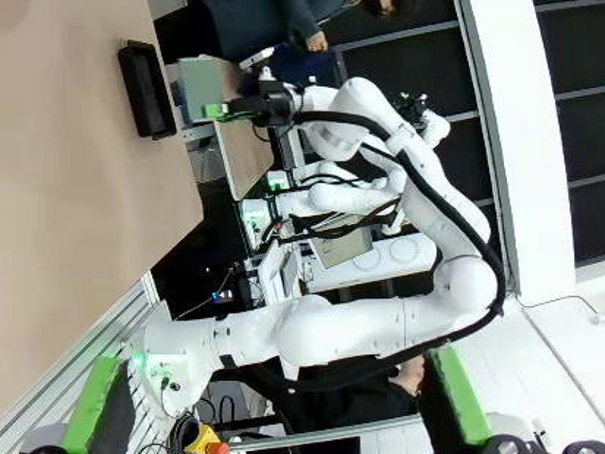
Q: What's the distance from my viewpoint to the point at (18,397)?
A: 45.6 centimetres.
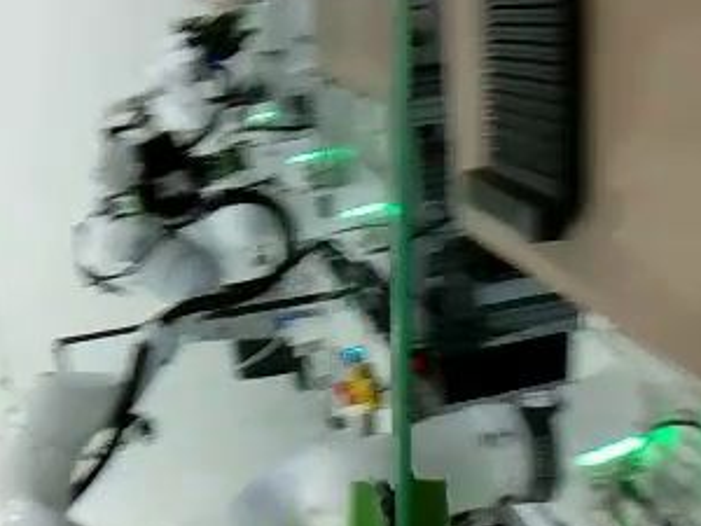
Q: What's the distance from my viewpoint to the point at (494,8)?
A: 75.8 centimetres.
